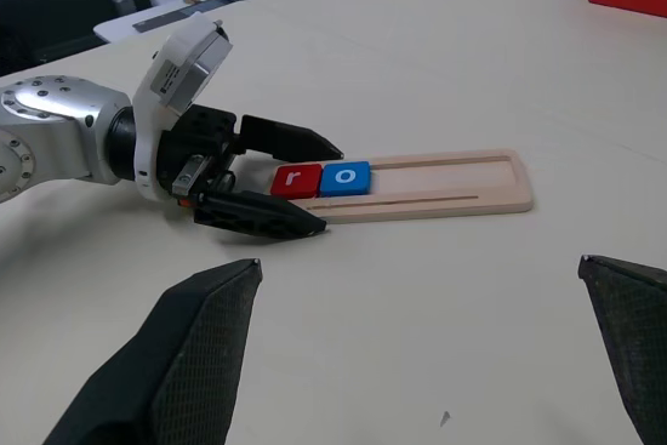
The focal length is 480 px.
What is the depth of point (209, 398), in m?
0.072
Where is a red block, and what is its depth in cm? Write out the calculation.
Location: (297, 181)
Endpoints: (273, 181), (319, 181)
Apparent size = 319 - 273 = 46 px
Actual size ≈ 3.2 cm
Distance from the camera = focal length * actual size / apparent size = 480 * 3.2 / 46 = 33.4 cm
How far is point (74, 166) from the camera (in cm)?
28.4
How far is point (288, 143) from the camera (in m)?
0.336
